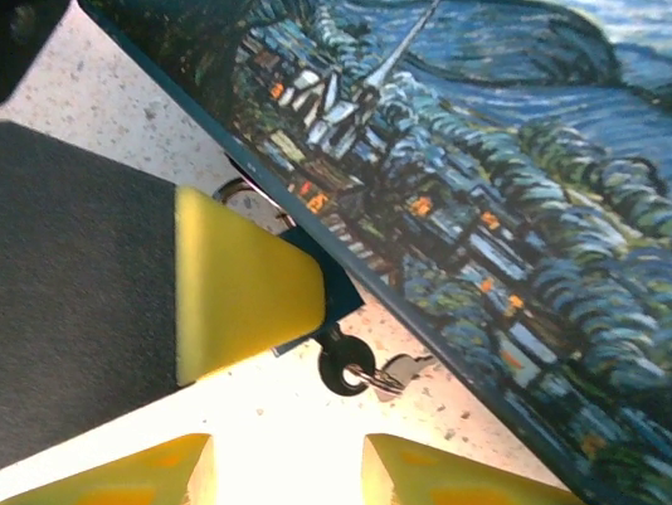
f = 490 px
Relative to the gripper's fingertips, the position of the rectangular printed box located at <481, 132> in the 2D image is higher.
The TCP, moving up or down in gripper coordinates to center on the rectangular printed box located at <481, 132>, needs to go 59 mm up.
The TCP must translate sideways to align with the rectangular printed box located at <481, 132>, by 28 mm to the right.
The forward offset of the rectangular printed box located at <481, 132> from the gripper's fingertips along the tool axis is 5 mm.
